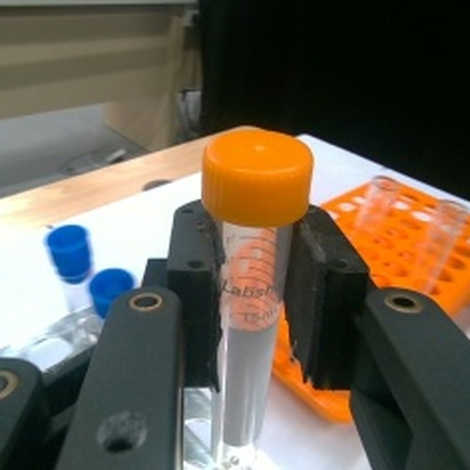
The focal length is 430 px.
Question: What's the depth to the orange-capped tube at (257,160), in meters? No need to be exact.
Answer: 0.08 meters

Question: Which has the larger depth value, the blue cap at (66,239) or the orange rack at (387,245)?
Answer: The orange rack

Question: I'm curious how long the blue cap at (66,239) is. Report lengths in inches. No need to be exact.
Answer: 1 inch

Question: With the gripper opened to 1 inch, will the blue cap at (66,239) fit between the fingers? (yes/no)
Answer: Yes

